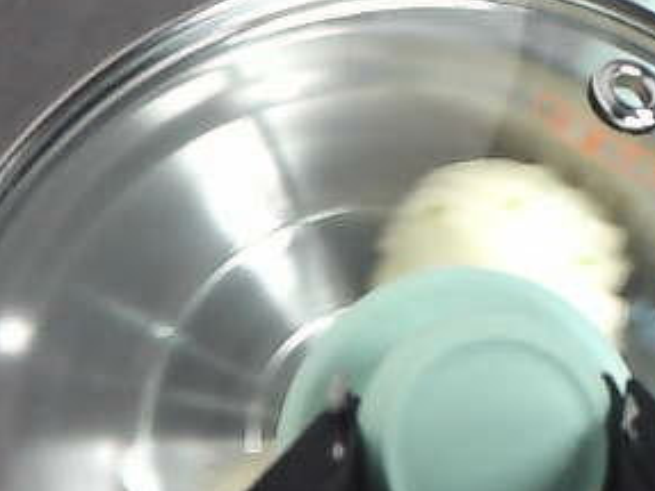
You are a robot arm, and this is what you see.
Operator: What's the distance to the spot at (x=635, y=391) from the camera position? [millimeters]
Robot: Roughly 113 millimeters.
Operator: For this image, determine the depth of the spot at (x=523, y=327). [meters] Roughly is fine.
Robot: Roughly 0.11 meters.
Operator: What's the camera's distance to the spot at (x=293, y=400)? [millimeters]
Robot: Roughly 128 millimeters.
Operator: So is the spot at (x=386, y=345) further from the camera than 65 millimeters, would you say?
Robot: Yes.
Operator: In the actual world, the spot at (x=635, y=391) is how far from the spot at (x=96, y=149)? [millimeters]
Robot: Roughly 93 millimeters.
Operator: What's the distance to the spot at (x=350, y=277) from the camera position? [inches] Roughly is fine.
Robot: Roughly 7 inches.
